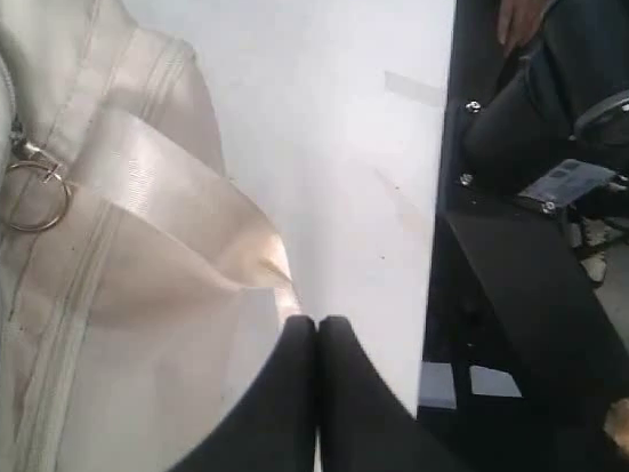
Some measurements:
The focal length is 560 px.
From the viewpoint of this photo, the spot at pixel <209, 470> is 6.7cm away.
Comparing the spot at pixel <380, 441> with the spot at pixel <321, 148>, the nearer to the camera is the spot at pixel <380, 441>.
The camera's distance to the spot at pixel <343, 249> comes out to 35.5cm.
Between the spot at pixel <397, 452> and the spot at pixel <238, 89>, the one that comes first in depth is the spot at pixel <397, 452>.
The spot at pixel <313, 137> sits 38.8cm from the camera.
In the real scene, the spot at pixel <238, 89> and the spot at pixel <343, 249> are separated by 13.9cm, point to point.
